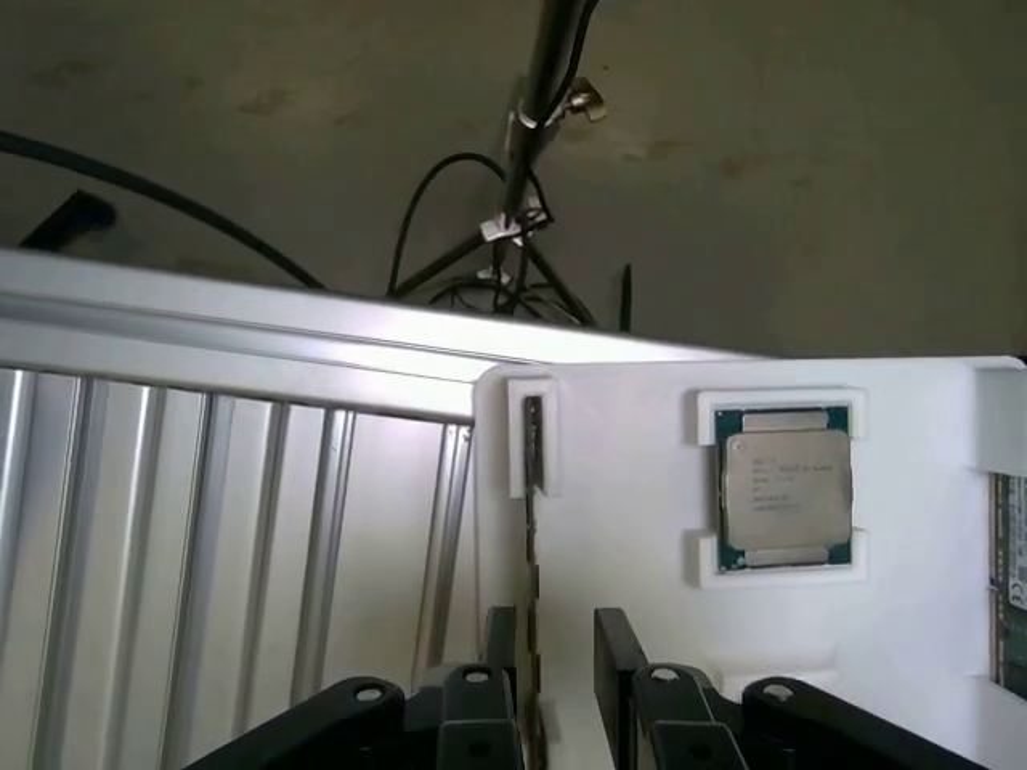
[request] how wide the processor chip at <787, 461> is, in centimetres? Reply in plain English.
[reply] From the image, the width of the processor chip at <787, 461> is estimated at 4.4 cm.
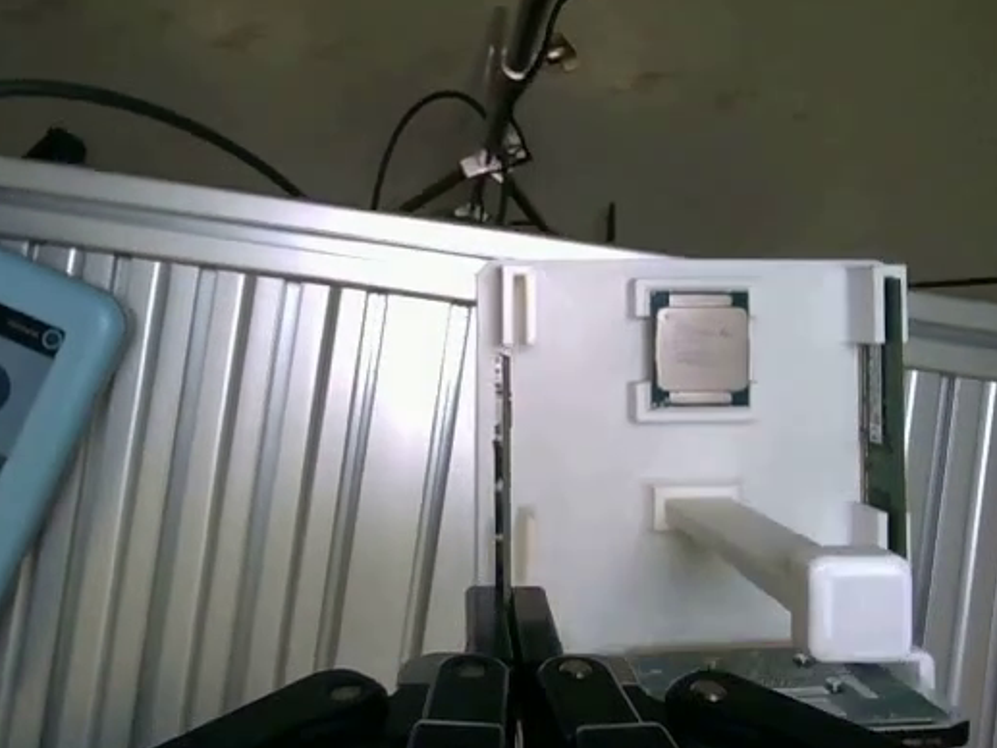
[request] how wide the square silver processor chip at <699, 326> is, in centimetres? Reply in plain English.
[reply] From the image, the width of the square silver processor chip at <699, 326> is estimated at 4.3 cm.
